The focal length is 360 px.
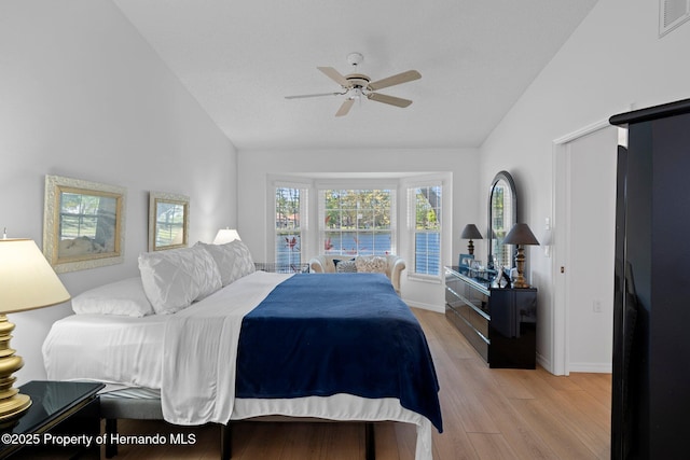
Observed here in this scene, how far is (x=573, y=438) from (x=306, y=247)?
4.53 m

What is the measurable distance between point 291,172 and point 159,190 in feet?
7.94

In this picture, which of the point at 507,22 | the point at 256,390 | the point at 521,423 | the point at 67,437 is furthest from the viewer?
the point at 507,22

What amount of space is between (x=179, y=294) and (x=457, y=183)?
429 cm

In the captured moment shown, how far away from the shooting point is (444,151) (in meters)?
5.42

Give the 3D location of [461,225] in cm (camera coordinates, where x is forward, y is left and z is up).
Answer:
(541, -177, 7)

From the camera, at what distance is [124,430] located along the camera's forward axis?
2.35m

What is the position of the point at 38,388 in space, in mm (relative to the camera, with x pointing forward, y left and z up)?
(1771, 1522, -786)

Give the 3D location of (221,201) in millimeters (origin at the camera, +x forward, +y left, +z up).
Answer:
(4891, 1691, 384)

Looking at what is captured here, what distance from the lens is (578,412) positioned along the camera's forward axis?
2.57 m

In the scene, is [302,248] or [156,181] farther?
[302,248]

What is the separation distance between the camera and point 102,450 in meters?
2.11

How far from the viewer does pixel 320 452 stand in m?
2.13

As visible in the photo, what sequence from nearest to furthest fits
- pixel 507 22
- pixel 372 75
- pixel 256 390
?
pixel 256 390
pixel 507 22
pixel 372 75

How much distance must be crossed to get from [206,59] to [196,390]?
295 centimetres

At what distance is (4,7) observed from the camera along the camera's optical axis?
6.19ft

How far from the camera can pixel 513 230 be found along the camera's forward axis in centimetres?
341

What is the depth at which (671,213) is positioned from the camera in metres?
0.79

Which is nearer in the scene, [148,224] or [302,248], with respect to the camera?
[148,224]

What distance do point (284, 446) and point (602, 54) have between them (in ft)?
11.5

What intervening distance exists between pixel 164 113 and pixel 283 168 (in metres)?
2.22

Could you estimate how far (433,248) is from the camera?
576cm

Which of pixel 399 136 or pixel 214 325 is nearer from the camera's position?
pixel 214 325
